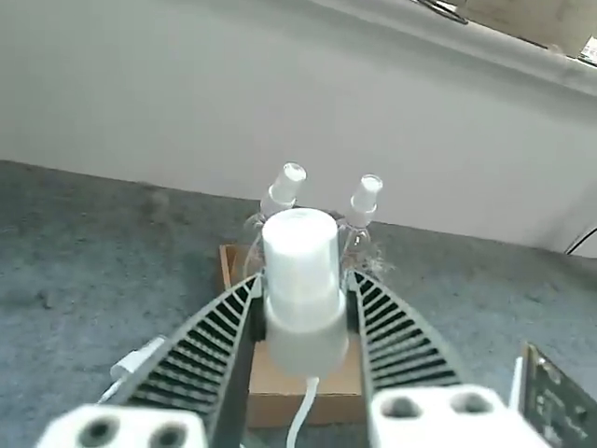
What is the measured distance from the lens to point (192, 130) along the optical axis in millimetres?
467

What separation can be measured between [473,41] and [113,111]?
1.265 ft

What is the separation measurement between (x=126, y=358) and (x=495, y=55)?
0.469 metres

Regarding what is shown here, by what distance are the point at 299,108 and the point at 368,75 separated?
84 millimetres

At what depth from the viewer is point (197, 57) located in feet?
1.389

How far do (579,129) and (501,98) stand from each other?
146mm

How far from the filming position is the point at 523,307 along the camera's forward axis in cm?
50.8

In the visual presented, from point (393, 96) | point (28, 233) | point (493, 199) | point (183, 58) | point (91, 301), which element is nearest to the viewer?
point (91, 301)

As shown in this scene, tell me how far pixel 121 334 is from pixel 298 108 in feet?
0.979

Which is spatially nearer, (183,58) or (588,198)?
(183,58)

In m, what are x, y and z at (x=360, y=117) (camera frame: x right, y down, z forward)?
(0.073, -0.126, 0.498)

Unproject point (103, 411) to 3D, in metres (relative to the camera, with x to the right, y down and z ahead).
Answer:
(-0.035, 0.033, 0.075)

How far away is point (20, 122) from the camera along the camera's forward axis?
42.7cm

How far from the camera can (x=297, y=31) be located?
42.5 cm

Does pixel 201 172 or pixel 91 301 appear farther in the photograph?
pixel 201 172

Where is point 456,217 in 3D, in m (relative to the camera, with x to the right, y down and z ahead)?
(0.233, -0.009, 0.623)

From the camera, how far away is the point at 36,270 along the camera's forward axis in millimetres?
340

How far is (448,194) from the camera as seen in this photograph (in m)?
0.594

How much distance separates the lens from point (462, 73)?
486 mm

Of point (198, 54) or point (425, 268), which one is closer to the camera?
point (198, 54)

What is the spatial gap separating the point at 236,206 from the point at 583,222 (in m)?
0.569

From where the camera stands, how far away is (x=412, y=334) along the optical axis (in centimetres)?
10.0

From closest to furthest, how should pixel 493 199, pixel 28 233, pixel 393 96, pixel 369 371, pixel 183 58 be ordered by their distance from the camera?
pixel 369 371 → pixel 28 233 → pixel 183 58 → pixel 393 96 → pixel 493 199
